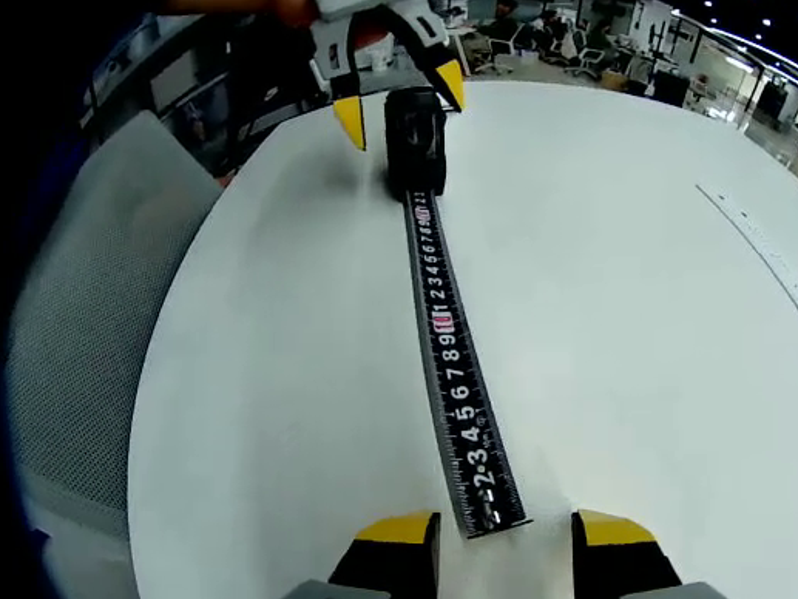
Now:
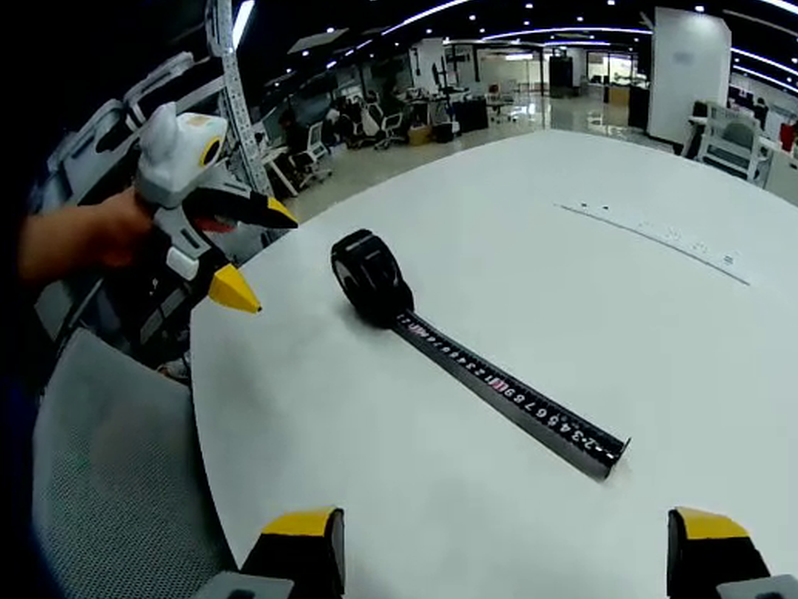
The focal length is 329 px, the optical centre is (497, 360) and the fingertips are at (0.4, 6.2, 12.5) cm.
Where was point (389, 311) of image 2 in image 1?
[410, 183]
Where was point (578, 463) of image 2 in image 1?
[452, 498]
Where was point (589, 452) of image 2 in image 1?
[470, 493]
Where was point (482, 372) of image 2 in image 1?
[440, 296]
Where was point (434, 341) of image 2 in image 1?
[426, 235]
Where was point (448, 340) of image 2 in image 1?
[442, 241]
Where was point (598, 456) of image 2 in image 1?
[478, 508]
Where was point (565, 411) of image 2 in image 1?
[489, 412]
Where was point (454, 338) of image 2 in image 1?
[449, 245]
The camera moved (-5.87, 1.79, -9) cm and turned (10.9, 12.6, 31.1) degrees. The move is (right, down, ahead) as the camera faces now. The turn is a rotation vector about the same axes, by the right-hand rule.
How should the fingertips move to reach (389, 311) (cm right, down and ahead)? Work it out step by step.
Match in image 1: (410, 183)
Lens distortion: too large to triangulate
Depth by eye ≈ 29.7 cm
Right of the camera ≈ -10.3 cm
Down from the camera ≈ -4.7 cm
Offset = (right, down, depth) − fingertips = (-10.3, -4.7, 29.7) − (0.4, 6.2, 12.5) = (-10.7, -10.9, 17.2) cm
If I closed now, would that point be between the fingertips? no
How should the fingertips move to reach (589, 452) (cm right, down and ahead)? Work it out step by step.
Match in image 1: (470, 493)
Lens distortion: small
With the camera's turn undone = (470, 493) rotated by (-10.9, -12.6, -31.1) degrees = (493, 588)
Disparity in y = 588 − 452 = 136 px
Pixels from centre = 588 − 360 = 228 px
Depth = (focal length × move down − pixels from centre × move ahead) / disparity = (329 × 1.79 − 228 × (-9)) / 136 = (588.91 − (-2052)) / 136 = 2640.91 / 136 = 19.4 cm
Right of the camera ≈ 5.7 cm
Down from the camera ≈ 5.7 cm
Offset = (right, down, depth) − fingertips = (5.7, 5.7, 19.4) − (0.4, 6.2, 12.5) = (5.3, -0.5, 6.9) cm
If I closed now, would that point be between the fingertips? no
